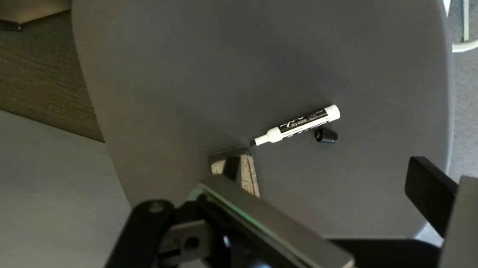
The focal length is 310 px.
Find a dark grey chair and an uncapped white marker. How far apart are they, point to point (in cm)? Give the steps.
Dark grey chair: pixel (265, 54), depth ≈ 35.5 cm
Uncapped white marker: pixel (297, 127), depth ≈ 38.7 cm
Offset in the image plane ≈ 9.3 cm
Depth offset = 38.7 − 35.5 = 3.2 cm
Distance = √(offset in the image plane² + depth offset²) = √(9.3² + 3.2²) = 9.8 cm
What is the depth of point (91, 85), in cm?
33.2
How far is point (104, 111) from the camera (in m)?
0.344
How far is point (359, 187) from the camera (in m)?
0.447
